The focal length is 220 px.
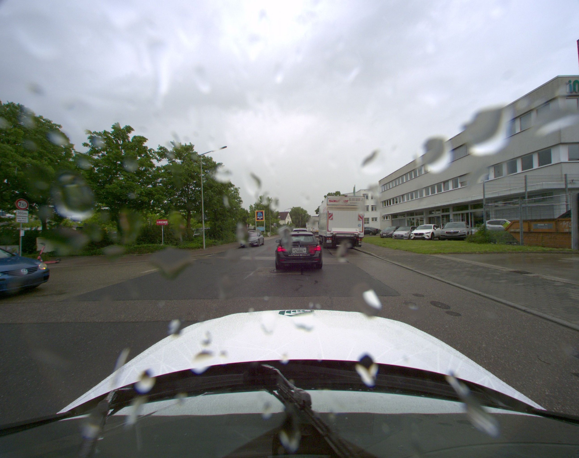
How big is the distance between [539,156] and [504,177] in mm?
3061

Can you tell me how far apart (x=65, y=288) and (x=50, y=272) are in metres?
0.59

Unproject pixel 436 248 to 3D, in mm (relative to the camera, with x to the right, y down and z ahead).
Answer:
(8098, 1156, 12314)

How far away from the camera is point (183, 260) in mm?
11991

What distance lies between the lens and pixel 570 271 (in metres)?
6.24

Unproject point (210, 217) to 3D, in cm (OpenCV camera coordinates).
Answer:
(-968, -114, 2534)

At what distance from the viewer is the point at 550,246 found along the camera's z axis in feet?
32.3

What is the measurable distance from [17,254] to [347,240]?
48.4 feet

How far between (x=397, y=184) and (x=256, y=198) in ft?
123

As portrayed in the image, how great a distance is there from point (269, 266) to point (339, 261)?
3.27 metres

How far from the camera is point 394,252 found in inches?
507

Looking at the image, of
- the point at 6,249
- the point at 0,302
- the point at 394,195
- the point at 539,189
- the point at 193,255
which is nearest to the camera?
the point at 0,302

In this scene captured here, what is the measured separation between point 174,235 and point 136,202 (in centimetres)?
398

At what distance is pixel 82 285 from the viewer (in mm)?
6782

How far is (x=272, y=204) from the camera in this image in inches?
2555

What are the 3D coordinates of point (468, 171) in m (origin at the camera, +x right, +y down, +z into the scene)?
(20.71, -6.53, 25.58)

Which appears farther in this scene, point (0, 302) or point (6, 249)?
point (6, 249)

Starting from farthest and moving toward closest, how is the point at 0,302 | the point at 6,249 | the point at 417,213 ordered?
1. the point at 417,213
2. the point at 6,249
3. the point at 0,302

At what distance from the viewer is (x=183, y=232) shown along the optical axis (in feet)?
60.4

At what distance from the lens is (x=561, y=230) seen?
413 inches

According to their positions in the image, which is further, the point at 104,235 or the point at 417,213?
the point at 417,213

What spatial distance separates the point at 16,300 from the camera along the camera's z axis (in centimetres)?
538

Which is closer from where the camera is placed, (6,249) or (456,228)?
(6,249)
